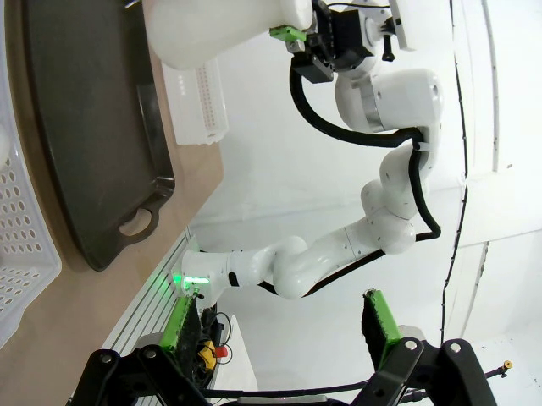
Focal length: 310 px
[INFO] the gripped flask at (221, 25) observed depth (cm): 27
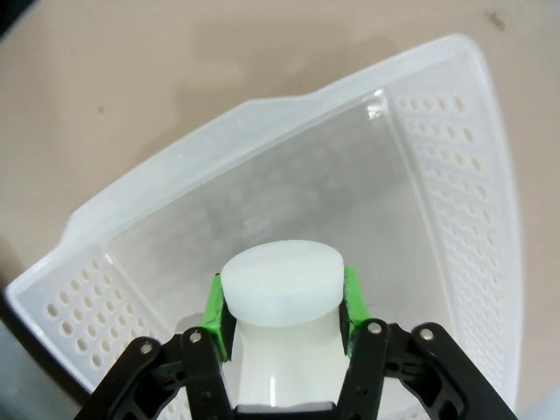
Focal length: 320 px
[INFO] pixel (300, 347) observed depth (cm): 12
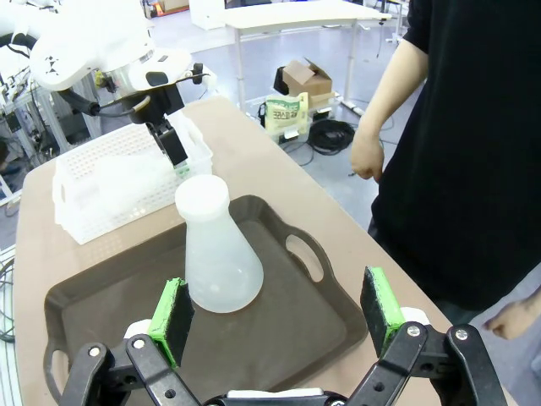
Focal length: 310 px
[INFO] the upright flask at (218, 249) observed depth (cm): 31
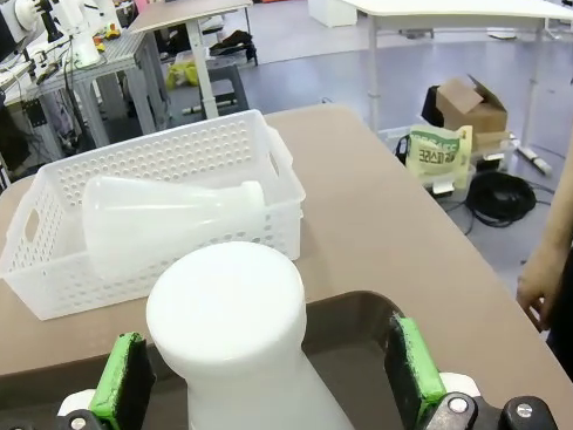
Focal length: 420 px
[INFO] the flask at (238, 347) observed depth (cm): 11
